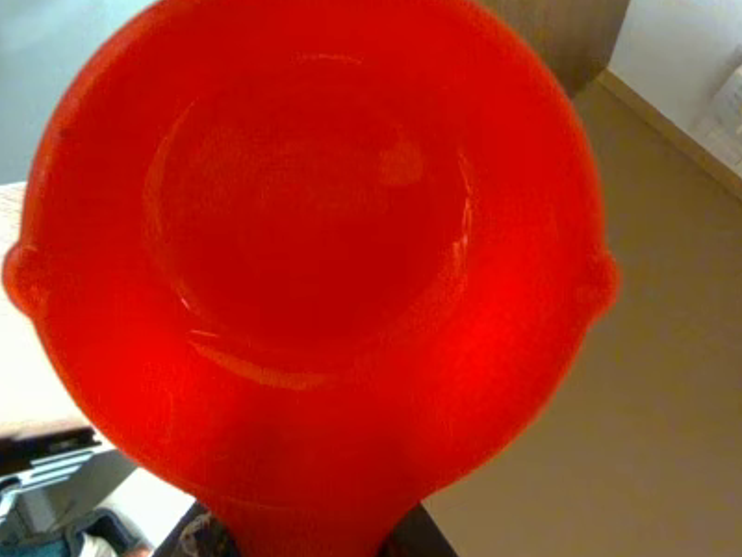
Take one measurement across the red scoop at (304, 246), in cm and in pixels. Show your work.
Real size ≈ 6.7 cm
Edge pixels: (126, 451), (499, 23)
Size in the image = sqrt((499 - 126)^2 + (451 - 23)^2) = 568 px
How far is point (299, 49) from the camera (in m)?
0.078
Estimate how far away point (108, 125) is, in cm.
7.6
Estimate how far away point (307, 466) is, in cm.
7.9
